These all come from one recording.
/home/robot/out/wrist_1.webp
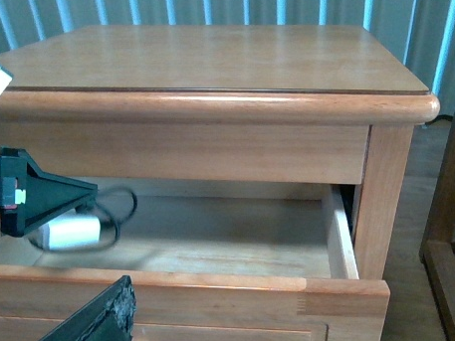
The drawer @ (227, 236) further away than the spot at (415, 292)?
no
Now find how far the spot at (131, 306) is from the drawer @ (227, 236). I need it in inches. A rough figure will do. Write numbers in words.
fifteen inches
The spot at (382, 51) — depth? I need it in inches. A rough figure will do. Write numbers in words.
nineteen inches
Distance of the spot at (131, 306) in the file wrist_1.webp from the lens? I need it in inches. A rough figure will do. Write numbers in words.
four inches
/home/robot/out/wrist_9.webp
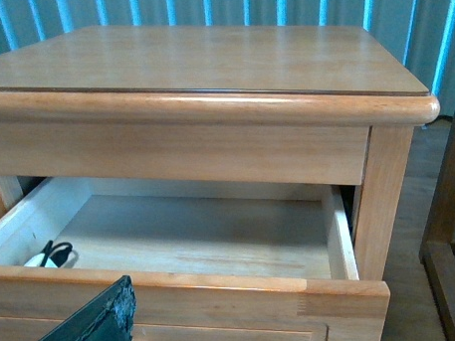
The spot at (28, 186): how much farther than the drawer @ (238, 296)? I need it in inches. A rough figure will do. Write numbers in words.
eight inches
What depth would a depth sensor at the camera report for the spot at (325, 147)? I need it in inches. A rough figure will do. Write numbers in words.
fourteen inches
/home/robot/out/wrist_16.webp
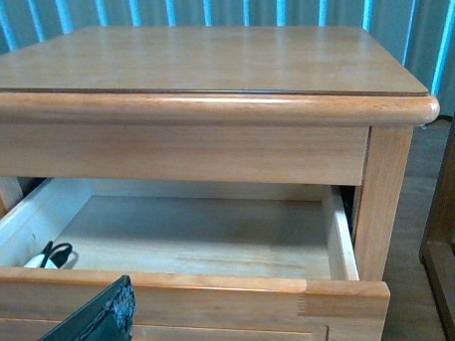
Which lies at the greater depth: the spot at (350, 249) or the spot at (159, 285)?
the spot at (350, 249)
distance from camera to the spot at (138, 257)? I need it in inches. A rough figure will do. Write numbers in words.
eighteen inches
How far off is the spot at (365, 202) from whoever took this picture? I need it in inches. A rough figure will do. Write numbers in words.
fifteen inches
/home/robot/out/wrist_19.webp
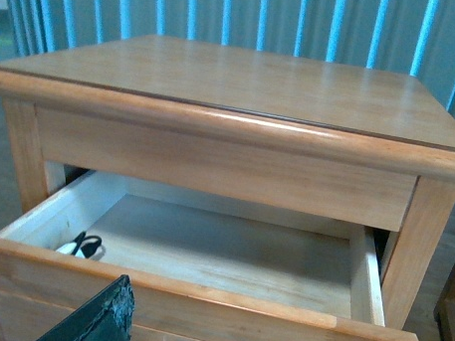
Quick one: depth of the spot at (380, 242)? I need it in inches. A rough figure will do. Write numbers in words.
seventeen inches
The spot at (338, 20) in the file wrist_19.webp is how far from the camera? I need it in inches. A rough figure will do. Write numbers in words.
fifty-seven inches
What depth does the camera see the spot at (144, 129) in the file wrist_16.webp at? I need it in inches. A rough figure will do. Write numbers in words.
fifteen inches
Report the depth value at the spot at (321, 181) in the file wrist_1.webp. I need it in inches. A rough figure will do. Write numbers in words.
fifteen inches
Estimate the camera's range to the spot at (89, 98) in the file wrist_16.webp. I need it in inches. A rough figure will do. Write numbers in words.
fourteen inches
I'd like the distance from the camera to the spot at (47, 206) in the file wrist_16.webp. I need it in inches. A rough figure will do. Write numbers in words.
nineteen inches
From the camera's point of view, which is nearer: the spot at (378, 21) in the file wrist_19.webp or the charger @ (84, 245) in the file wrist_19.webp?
the charger @ (84, 245) in the file wrist_19.webp
